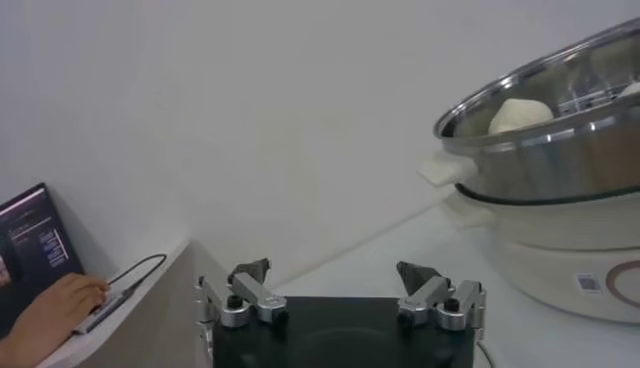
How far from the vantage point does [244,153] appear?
2.249 ft

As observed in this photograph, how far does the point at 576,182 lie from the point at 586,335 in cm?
17.2

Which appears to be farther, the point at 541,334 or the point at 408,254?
the point at 408,254

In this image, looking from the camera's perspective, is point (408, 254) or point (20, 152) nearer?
point (408, 254)

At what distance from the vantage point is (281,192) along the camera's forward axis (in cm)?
70.7

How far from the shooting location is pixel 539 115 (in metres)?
0.414

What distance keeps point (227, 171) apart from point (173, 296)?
0.334m

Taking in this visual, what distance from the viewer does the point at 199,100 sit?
2.161ft

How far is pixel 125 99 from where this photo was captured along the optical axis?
659 mm

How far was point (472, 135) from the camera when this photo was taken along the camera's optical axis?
0.449m

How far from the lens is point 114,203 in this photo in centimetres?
71.4

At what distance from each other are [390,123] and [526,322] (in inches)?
16.67

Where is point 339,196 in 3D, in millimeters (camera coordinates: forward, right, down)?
(709, 39, 24)

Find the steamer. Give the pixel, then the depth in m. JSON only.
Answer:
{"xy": [561, 190], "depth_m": 0.284}

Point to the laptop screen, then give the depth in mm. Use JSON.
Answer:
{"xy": [35, 250], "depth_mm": 695}

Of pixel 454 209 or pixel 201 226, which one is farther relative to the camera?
pixel 201 226

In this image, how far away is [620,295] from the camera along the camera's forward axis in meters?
0.302

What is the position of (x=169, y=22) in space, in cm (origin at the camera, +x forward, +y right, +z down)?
(62.4, -29.1, -31.1)

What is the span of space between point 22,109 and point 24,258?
0.312m
